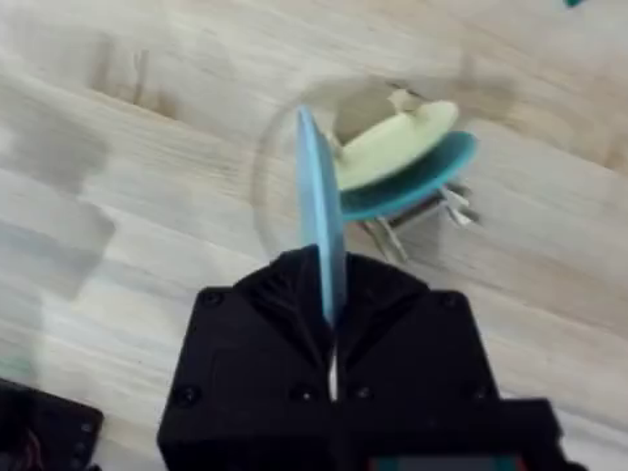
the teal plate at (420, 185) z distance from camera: 12 in
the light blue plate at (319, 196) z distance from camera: 7 in
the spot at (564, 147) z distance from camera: 16 in
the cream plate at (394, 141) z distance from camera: 13 in
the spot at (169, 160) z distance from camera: 16 in
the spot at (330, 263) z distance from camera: 7 in
